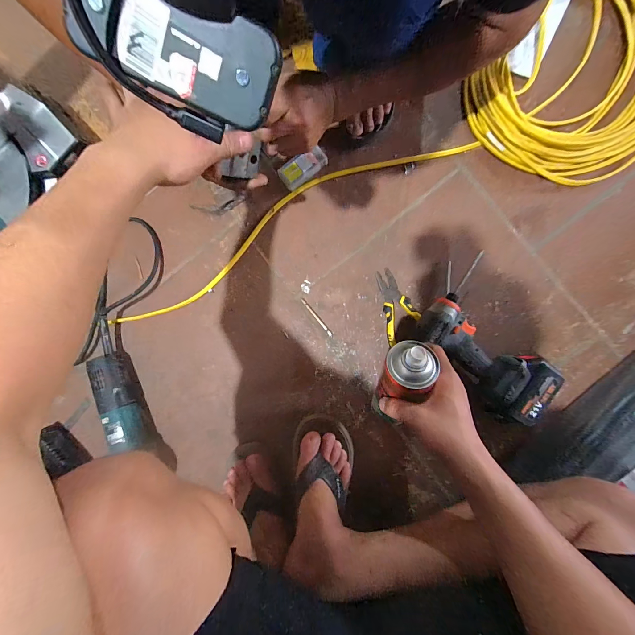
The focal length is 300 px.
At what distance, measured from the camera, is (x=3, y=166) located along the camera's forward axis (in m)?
0.587

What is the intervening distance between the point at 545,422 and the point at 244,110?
0.627m

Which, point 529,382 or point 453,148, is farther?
point 453,148

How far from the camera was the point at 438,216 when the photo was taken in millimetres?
583

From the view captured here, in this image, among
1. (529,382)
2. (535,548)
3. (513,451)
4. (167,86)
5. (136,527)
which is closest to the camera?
(167,86)

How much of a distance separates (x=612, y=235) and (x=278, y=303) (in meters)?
0.636

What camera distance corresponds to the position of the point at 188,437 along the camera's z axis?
24.00 inches

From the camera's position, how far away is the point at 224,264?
612 millimetres

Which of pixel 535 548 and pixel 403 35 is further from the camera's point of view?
pixel 403 35

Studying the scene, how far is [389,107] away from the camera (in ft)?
1.839

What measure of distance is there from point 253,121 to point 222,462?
1.942 feet

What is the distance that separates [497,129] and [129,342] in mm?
824

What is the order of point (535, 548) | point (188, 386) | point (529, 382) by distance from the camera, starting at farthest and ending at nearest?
point (188, 386), point (529, 382), point (535, 548)

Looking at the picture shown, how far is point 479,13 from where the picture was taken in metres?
0.334

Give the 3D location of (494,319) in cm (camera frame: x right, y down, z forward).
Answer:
(33.1, 0.5, 56.0)

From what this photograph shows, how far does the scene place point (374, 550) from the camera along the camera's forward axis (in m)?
0.433

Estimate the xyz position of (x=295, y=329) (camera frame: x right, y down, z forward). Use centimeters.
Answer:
(-4.4, 2.5, 60.4)

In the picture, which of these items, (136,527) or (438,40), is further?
(438,40)

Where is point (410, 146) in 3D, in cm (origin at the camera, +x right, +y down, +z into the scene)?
(18.0, -33.3, 58.2)

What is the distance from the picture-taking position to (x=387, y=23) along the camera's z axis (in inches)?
13.70

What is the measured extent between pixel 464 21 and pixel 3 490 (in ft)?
1.919

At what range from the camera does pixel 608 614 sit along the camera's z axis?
272mm

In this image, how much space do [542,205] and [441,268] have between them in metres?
0.208
